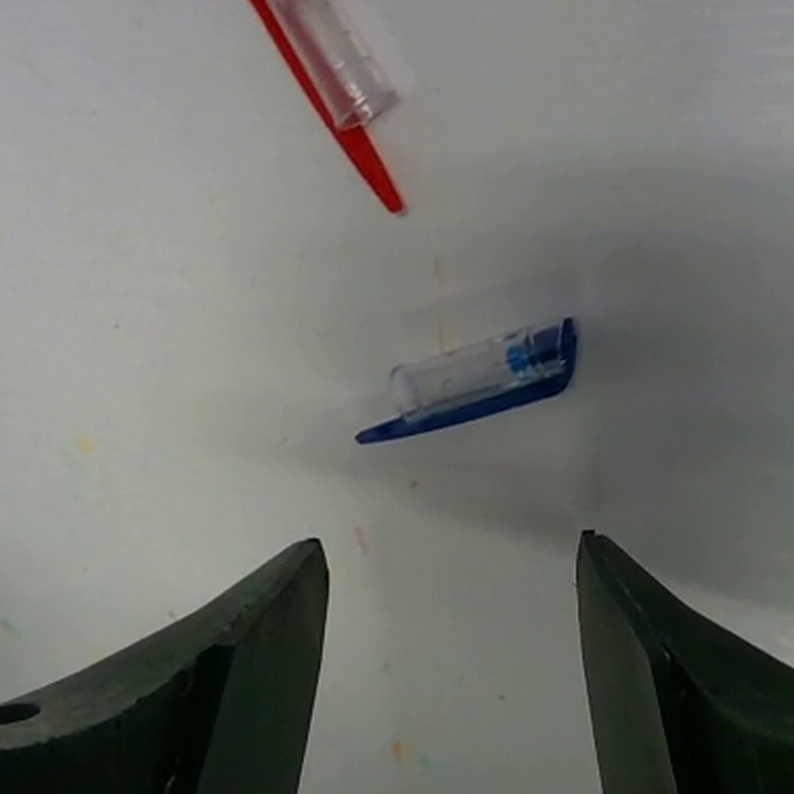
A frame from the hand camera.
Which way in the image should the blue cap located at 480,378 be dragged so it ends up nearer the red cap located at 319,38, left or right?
Left

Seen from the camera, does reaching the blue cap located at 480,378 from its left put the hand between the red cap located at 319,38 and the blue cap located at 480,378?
Yes

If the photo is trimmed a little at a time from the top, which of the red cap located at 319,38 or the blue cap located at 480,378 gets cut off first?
The red cap

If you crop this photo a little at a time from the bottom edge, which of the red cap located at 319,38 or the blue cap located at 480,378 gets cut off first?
The blue cap

